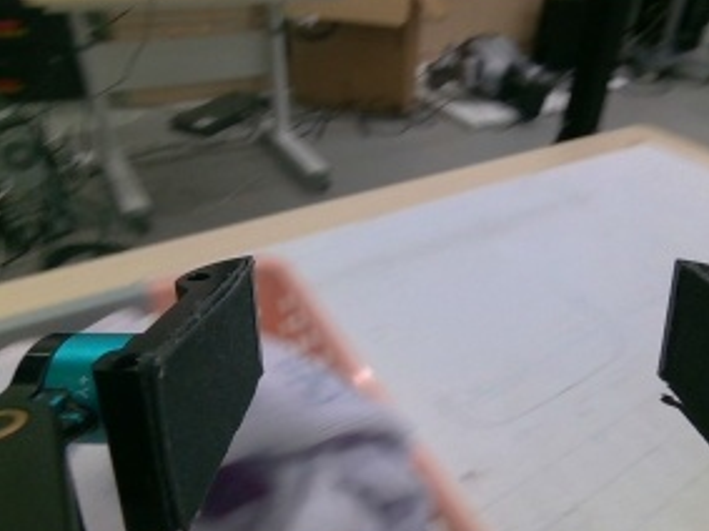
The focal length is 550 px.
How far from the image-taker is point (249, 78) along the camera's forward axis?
2.255m

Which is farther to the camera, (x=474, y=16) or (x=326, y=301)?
(x=474, y=16)

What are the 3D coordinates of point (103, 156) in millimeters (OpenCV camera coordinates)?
(-797, -350, 1823)

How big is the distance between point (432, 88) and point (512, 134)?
0.531 meters

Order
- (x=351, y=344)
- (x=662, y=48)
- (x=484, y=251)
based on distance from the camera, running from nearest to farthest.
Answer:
1. (x=351, y=344)
2. (x=484, y=251)
3. (x=662, y=48)

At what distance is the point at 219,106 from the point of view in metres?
2.311

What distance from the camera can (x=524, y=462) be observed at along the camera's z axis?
282 mm

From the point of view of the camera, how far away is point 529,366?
1.109ft

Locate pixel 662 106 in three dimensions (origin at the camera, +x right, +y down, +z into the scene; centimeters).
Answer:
(154.5, -79.9, 257.4)

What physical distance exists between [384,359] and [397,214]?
0.182 metres

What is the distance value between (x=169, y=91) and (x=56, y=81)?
88.2cm

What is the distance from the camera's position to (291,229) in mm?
490

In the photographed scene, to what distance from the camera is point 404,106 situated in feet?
7.734

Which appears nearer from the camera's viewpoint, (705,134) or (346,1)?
(346,1)

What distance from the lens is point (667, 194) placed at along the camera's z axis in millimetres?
533

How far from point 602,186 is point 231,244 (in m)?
0.374

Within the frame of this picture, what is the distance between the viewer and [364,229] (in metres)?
0.469
